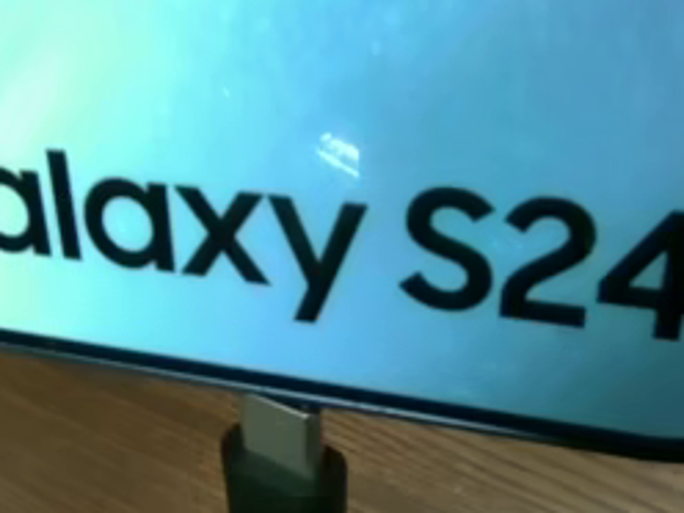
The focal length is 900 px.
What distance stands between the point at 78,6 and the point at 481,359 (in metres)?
0.037

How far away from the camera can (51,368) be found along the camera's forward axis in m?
0.415

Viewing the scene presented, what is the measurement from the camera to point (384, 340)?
6.4cm

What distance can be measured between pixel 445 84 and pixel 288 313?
20 millimetres

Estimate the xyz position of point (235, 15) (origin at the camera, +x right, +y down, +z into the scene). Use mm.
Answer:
(-7, -15, 59)

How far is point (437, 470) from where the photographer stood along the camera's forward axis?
326mm

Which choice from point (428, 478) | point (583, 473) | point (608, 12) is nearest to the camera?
point (608, 12)

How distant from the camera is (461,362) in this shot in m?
0.064

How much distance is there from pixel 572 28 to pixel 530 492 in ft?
0.912

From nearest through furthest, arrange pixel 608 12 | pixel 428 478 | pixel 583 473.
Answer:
pixel 608 12
pixel 583 473
pixel 428 478

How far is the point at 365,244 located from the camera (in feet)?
0.204

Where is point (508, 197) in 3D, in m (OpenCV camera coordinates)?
(0.011, -0.004, 0.059)

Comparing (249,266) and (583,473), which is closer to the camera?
(249,266)

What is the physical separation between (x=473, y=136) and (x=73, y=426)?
1.229 ft

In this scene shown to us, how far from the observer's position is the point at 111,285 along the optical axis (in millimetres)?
69

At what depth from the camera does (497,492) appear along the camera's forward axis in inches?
12.39

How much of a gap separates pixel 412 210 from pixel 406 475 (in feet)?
0.928

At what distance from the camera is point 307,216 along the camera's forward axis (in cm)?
6.3

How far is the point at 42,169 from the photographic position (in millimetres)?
66

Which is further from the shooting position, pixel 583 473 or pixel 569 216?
pixel 583 473

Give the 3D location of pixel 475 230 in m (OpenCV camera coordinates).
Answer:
(0.009, -0.002, 0.060)
